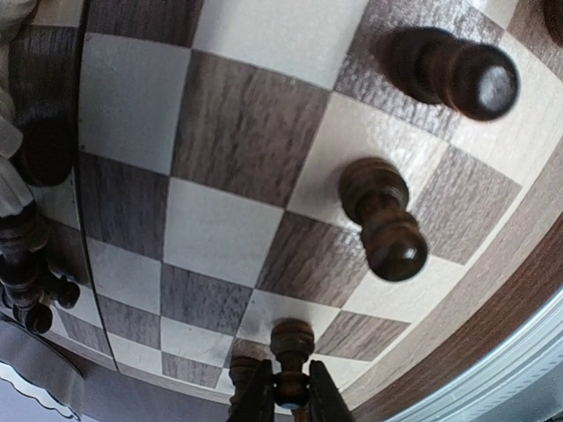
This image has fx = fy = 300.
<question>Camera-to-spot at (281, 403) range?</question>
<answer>Around 7.8 cm.</answer>
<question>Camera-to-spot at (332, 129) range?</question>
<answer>6.0 cm or so.</answer>
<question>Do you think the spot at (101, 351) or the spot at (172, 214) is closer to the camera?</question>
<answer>The spot at (172, 214) is closest.</answer>
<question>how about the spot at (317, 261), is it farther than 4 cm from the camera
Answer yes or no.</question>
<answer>Yes</answer>
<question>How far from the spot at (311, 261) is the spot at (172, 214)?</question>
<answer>I'd say 4.0 cm.</answer>
